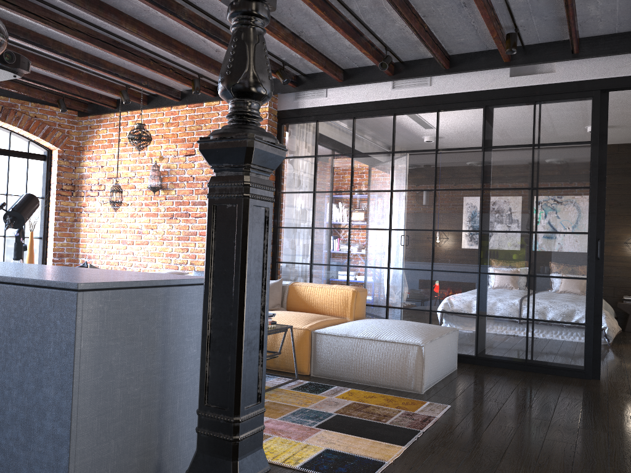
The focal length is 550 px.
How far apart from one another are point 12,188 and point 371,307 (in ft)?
135

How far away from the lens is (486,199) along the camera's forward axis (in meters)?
4.87

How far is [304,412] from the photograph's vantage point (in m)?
3.18

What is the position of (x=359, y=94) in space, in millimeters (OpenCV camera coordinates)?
(440, -1454, 5457)

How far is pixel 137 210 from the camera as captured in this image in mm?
6594

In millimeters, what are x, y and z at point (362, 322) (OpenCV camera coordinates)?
(373, 661, 4380)

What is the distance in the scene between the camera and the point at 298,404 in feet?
10.9

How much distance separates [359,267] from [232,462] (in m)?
3.96

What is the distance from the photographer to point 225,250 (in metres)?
1.58

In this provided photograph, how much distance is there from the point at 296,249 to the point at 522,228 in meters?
2.25

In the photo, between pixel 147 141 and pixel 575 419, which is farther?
pixel 147 141

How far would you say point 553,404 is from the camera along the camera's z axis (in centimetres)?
362

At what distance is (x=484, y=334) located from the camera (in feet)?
15.9

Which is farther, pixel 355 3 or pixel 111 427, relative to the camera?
pixel 355 3

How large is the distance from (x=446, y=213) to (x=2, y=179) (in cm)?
4190

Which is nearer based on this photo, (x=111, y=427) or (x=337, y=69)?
(x=111, y=427)

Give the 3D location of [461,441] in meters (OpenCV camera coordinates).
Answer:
(0.75, 1.04, 2.81)

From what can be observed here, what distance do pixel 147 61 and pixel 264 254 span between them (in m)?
4.13

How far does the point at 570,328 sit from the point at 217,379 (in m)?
3.81

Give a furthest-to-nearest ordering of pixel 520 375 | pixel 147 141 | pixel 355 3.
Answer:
pixel 147 141, pixel 520 375, pixel 355 3

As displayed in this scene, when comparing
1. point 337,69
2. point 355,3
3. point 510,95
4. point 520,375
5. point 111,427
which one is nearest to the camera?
point 111,427

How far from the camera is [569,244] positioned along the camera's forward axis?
14.9ft

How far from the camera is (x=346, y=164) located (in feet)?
18.2
